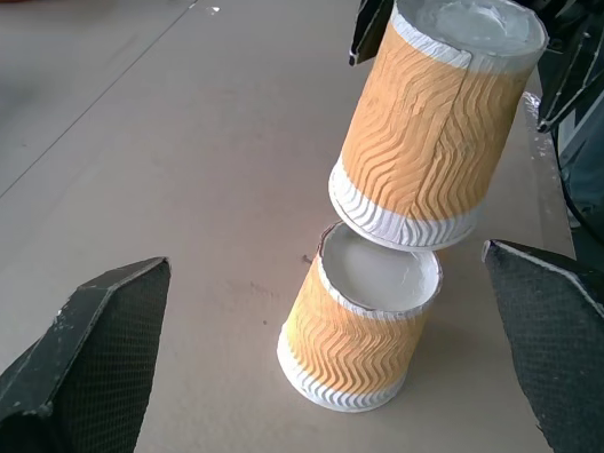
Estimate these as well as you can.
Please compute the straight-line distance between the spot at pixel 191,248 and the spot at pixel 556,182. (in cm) 28.3 cm
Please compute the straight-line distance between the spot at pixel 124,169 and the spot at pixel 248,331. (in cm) 15.6 cm
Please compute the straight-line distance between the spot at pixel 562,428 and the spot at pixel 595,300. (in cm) 2.3 cm
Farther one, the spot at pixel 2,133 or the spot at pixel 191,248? the spot at pixel 2,133
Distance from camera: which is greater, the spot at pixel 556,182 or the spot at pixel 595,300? the spot at pixel 556,182
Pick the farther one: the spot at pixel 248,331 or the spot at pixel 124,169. the spot at pixel 124,169
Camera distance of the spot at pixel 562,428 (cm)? 7.4 cm
